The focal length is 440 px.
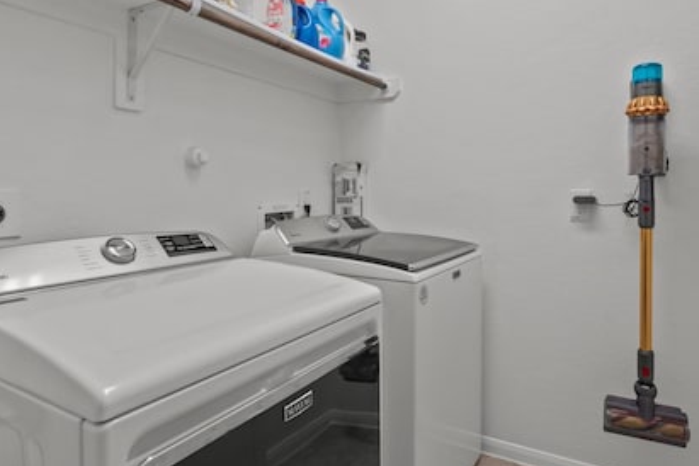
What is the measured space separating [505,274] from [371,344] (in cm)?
104

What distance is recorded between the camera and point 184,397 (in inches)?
28.4

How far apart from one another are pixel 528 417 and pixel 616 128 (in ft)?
4.29

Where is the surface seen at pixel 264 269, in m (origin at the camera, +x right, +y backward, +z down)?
(-0.23, -1.28, 0.10)

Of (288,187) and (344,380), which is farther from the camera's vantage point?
(288,187)

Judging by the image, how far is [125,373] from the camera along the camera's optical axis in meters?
0.66

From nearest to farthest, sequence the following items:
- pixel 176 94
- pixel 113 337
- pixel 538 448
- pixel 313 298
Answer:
1. pixel 113 337
2. pixel 313 298
3. pixel 176 94
4. pixel 538 448

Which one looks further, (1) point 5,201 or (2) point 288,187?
(2) point 288,187

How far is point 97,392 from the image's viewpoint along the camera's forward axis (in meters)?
0.63

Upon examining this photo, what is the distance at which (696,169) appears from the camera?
1.52 meters

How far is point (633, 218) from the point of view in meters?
1.66

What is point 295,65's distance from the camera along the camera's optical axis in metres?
1.92

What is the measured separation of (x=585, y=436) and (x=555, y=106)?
1401mm

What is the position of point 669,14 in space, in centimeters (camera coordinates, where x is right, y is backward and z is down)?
(124, -153, -85)

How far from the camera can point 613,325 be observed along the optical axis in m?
1.74

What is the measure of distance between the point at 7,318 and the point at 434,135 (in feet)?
5.69

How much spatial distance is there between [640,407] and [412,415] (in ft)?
2.87

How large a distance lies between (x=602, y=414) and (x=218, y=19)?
207cm

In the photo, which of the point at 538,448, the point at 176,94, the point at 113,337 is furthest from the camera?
the point at 538,448

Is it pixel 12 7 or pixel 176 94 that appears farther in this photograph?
pixel 176 94

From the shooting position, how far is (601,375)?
1.78 m

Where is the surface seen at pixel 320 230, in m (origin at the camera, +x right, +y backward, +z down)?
(-0.11, -1.88, -0.02)

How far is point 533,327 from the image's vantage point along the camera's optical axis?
1.92 meters
